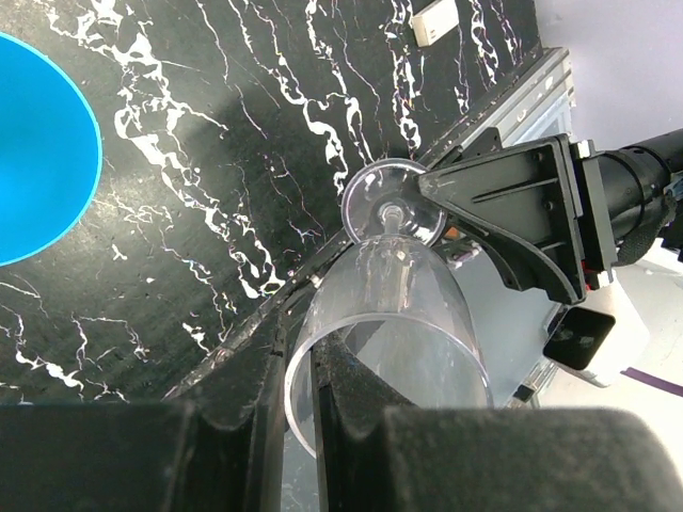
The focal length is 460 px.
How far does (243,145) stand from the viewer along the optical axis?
0.40 m

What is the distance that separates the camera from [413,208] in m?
0.31

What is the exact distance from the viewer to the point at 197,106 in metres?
0.36

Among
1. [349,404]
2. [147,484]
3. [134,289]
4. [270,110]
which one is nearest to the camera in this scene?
[147,484]

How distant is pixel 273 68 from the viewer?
15.62 inches

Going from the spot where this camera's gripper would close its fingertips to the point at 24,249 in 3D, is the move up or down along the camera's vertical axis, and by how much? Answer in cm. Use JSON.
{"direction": "up", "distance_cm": 2.2}

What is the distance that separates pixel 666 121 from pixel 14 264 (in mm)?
794

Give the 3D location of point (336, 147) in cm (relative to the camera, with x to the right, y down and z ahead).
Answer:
(-0.5, -10.8, 46.3)

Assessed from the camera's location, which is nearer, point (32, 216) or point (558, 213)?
point (32, 216)

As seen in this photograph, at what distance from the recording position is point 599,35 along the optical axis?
0.65m

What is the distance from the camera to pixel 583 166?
27.6 centimetres

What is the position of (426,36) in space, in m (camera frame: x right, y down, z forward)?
(0.088, -0.230, 0.493)

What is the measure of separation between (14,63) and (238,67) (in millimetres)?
227

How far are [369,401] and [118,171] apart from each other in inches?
12.59

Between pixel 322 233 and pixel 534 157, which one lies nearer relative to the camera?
pixel 534 157

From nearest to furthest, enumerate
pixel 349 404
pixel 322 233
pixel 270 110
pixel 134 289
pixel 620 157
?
pixel 349 404
pixel 620 157
pixel 134 289
pixel 270 110
pixel 322 233

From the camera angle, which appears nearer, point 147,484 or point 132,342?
point 147,484

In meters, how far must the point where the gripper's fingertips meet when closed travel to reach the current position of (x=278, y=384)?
0.06

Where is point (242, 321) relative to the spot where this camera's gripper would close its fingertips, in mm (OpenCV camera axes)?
(-81, 44, 290)

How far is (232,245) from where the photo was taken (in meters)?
0.41

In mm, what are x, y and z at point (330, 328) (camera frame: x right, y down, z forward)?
(-3, 19, 120)

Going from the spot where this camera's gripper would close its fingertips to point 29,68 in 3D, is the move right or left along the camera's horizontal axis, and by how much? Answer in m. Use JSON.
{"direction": "left", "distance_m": 0.106}

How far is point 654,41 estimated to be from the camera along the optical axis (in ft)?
2.00

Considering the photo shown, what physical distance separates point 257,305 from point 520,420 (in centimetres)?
42.4

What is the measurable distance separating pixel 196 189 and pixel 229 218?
0.133 feet

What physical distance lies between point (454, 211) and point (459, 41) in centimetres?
35.2

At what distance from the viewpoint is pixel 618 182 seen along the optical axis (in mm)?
296
